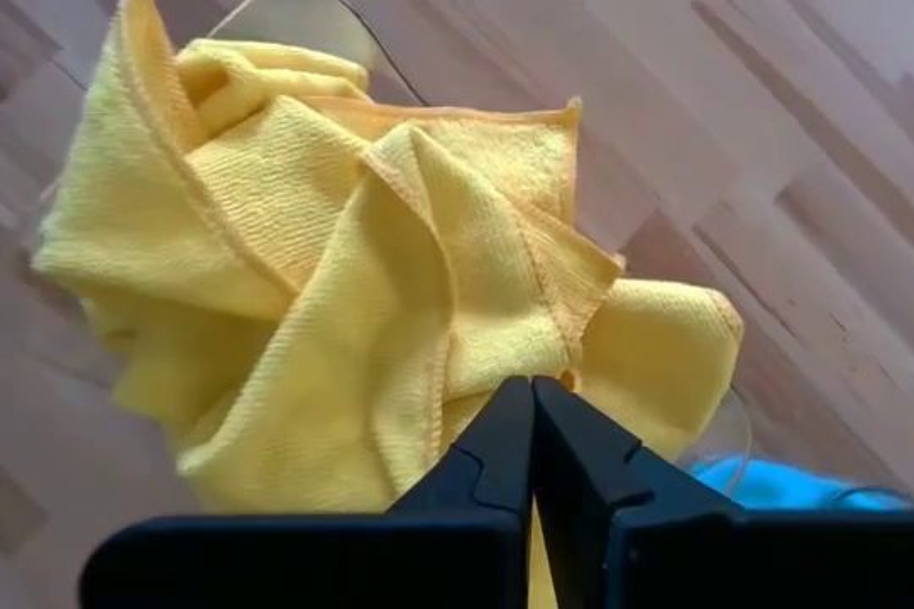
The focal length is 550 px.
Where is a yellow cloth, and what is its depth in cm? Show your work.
Position in the image: (313, 246)
Opposite edges: (46, 221), (725, 388)
Apparent span = sqrt((725 - 46)**2 + (388 - 221)**2) = 699 px
Actual span ~ 23.2 cm
Distance from the camera = focal length * actual span / apparent span = 550 * 23.2 / 699 = 18.3 cm
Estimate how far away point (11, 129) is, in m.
0.29
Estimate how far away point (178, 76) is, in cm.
17.7
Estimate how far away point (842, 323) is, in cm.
32.4
